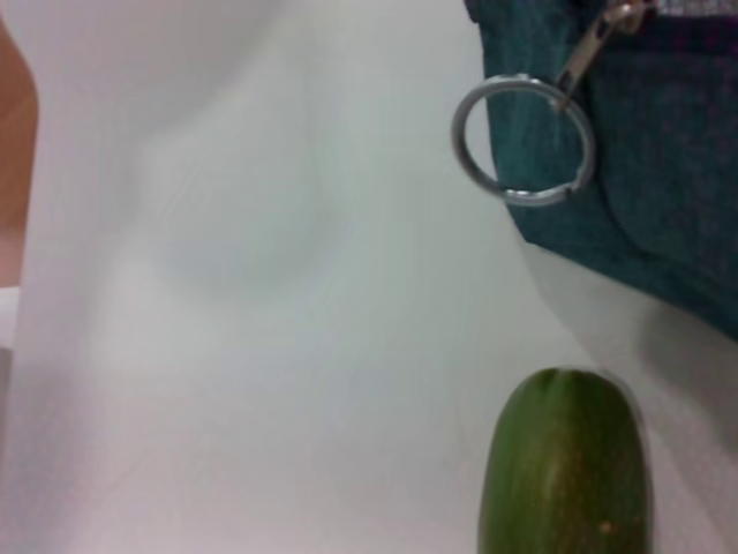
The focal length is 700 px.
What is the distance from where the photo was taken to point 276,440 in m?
0.232

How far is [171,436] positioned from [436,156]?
13.3cm

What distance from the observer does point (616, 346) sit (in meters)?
0.225

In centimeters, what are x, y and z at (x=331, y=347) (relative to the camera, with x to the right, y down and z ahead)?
(-1.5, 2.3, 23.8)

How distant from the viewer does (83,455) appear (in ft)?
0.791

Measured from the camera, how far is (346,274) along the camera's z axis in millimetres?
243

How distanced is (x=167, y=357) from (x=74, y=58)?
0.421 ft

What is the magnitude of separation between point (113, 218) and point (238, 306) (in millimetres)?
61

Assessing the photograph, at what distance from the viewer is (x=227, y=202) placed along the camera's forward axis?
25.7 cm

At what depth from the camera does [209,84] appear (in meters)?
0.268

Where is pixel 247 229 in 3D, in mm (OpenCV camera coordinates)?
(-47, -18, 253)

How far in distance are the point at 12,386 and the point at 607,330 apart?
0.208m

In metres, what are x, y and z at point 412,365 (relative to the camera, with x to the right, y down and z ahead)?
(0.012, 0.029, 0.233)

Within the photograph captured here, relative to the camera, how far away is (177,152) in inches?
10.40

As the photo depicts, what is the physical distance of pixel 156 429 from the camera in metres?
0.240

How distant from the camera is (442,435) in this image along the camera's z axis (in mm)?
226

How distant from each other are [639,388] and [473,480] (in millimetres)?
60

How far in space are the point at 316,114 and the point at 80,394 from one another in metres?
0.131
